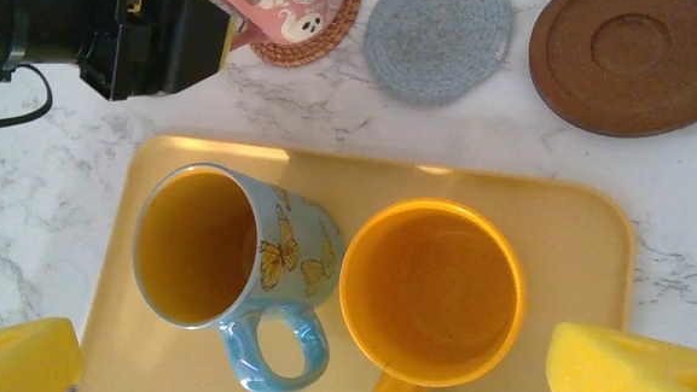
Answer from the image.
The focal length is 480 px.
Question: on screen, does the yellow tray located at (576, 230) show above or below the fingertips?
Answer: The yellow tray located at (576, 230) appears above the fingertips in the shot.

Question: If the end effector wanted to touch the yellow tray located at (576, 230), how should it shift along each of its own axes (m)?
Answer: Move 0.150 m right, 0.077 m down and 0.162 m forward.

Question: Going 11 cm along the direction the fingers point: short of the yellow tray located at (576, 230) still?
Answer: yes

